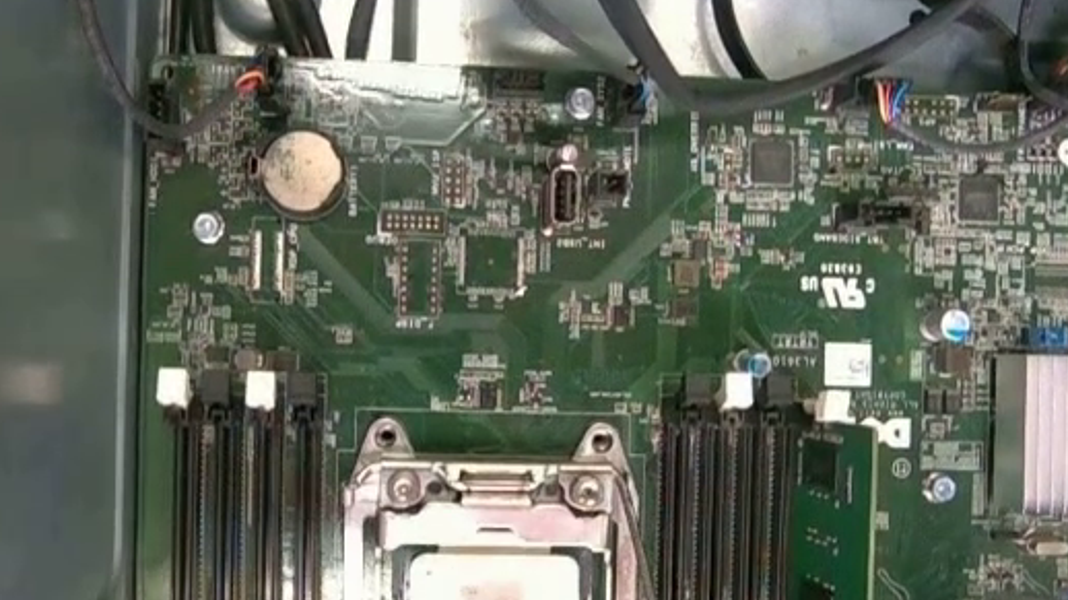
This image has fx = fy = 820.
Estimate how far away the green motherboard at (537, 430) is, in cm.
21.6
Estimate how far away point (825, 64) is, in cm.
23.0
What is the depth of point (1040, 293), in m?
0.22
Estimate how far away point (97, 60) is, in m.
0.17
